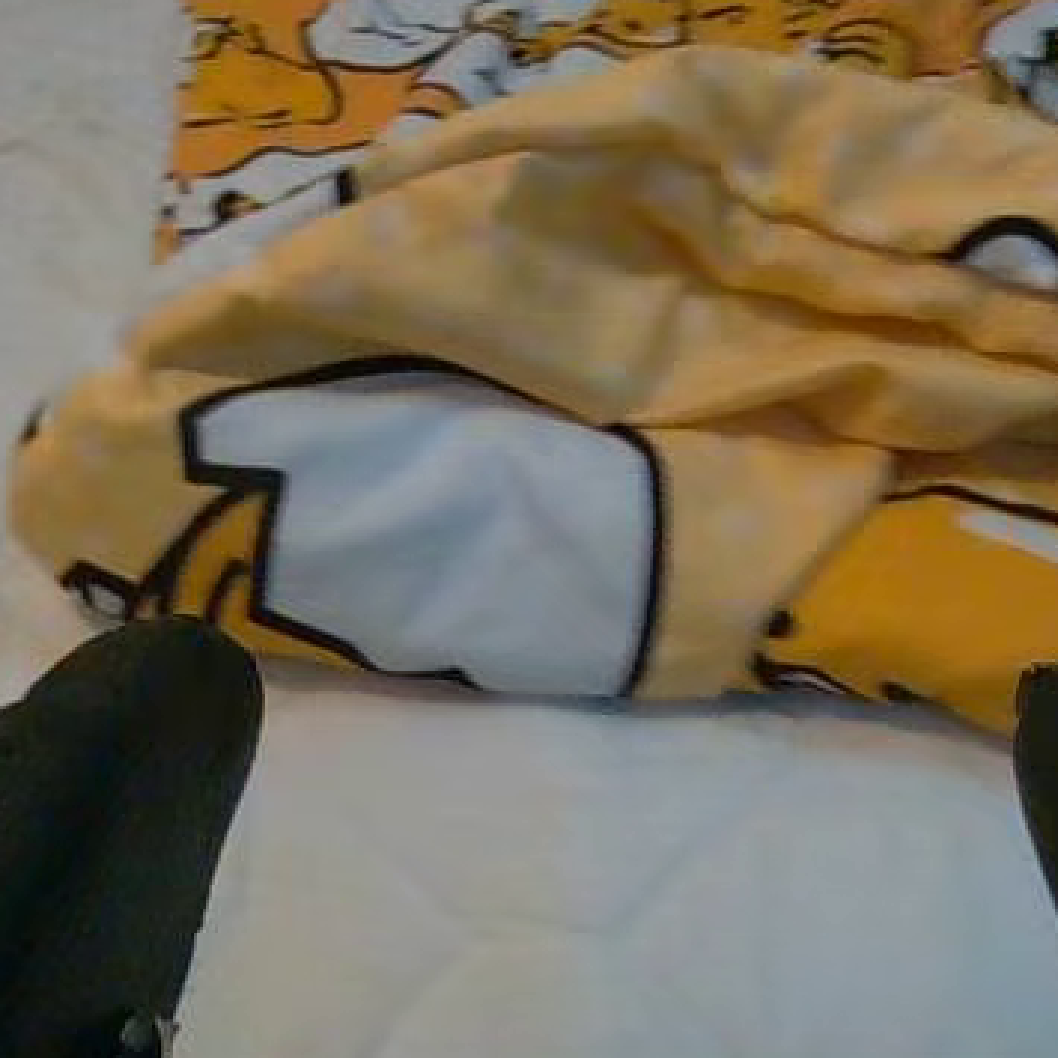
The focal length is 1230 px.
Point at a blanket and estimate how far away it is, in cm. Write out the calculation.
Pixel: (692, 374)
Opposite edges: (743, 687), (838, 71)
Span in the image = √((838 − 743)² + (687 − 71)²) = 623 px
Real span ≈ 17.7 cm
Depth = focal length × real span ÷ span in the image = 1230 × 17.7 ÷ 623 = 34.9 cm
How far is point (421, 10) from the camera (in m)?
0.75
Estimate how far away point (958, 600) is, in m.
0.32
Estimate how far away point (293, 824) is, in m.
0.33
